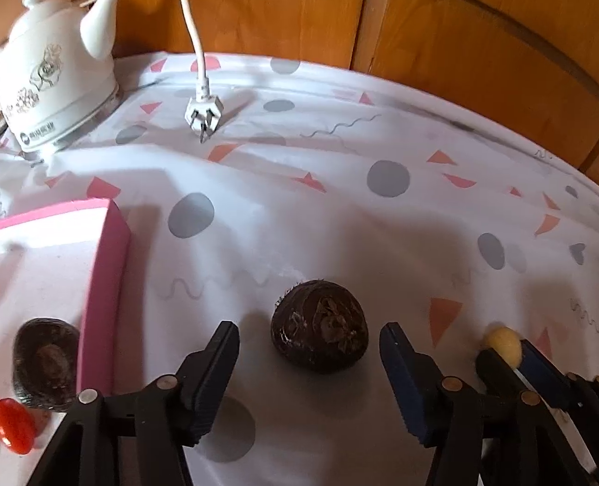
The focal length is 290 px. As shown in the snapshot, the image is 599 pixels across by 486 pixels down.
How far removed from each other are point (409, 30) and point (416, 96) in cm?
8.0

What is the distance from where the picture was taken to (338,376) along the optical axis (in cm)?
12.4

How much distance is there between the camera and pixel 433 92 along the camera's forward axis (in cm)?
27.7

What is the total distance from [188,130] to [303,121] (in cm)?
10.3

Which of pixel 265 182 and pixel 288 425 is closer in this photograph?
pixel 288 425

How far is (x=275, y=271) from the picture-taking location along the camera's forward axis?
14.9 centimetres

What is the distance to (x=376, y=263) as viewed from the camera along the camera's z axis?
16.3 centimetres

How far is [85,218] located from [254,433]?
0.489 feet

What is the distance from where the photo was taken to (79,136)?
0.221m

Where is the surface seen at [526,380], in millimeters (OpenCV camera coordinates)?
(138, 83, 116)

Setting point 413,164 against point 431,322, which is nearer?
point 431,322

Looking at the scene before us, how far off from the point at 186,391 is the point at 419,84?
354 millimetres

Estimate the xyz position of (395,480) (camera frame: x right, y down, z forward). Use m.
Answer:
(0.044, 0.111, 0.092)

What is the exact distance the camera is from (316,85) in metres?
0.268

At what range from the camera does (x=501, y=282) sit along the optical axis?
16.9 centimetres

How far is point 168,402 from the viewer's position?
0.219ft

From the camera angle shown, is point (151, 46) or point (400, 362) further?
point (151, 46)
